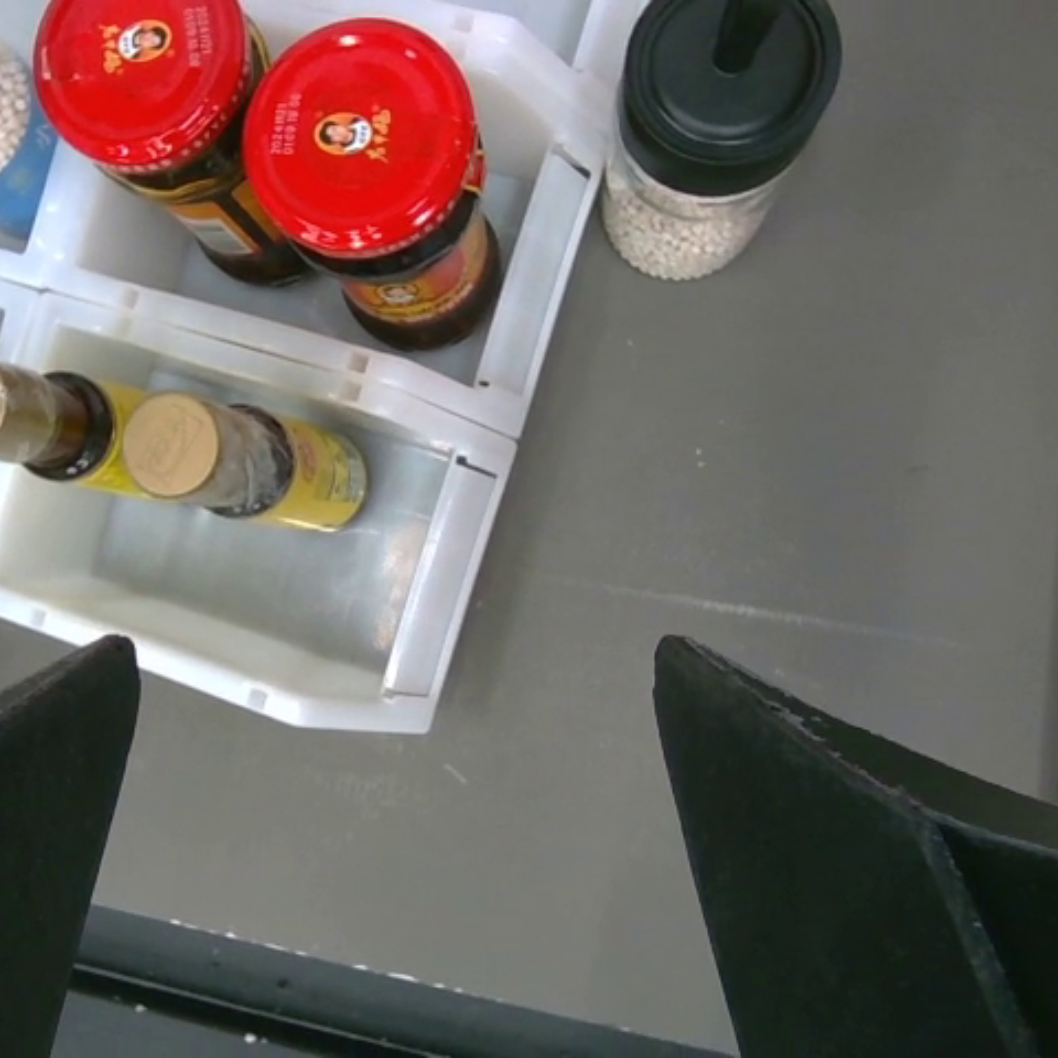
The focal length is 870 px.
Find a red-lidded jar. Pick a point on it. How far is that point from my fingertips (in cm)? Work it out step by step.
Where the fingertips would meet: pixel (394, 653), depth ~ 14.9 cm
Red-lidded jar: pixel (364, 155), depth ~ 23.6 cm
Ahead = object depth - fingertip depth = 23.6 - 14.9 = 8.7 cm
Right of the fingertips ~ -1.0 cm
Down from the fingertips ~ -12.5 cm
Distance = sqrt(ahead**2 + right**2 + down**2) = sqrt(8.7**2 + (-1.0)**2 + (-12.5)**2) = 15.3 cm
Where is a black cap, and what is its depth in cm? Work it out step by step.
Position in the image: (713, 133)
Edge pixels: (622, 98), (829, 98)
Size in pixels = 829 - 622 = 207 px
Real size ~ 5.8 cm
Distance = focal length * real size / size in pixels = 870 * 5.8 / 207 = 24.4 cm
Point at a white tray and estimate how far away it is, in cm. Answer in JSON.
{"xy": [541, 60], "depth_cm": 30.1}
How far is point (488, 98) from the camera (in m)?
0.307
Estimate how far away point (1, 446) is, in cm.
24.2
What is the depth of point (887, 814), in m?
0.078
